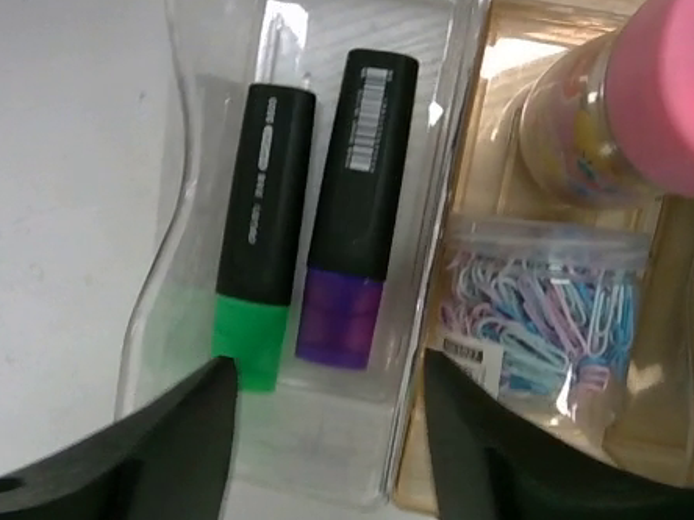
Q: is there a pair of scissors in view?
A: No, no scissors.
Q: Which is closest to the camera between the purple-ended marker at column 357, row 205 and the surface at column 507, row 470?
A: the surface at column 507, row 470
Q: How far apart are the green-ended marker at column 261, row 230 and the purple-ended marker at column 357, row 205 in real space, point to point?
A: 31 millimetres
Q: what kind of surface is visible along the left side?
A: It's a plain white surface.
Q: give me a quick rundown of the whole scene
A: Two dark highlighter-style markers, one with a green end and one with a purple end, lie in a clear plastic tray. Next to it, a tan-looking container holds a clear pack of pastel paper clips and a clear jar with a pink lid. Two black gripper fingers show at the bottom edge.
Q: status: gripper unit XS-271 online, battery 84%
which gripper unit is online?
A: Gripper unit XS-271 is online.
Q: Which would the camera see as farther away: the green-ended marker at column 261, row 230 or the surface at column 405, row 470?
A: the green-ended marker at column 261, row 230
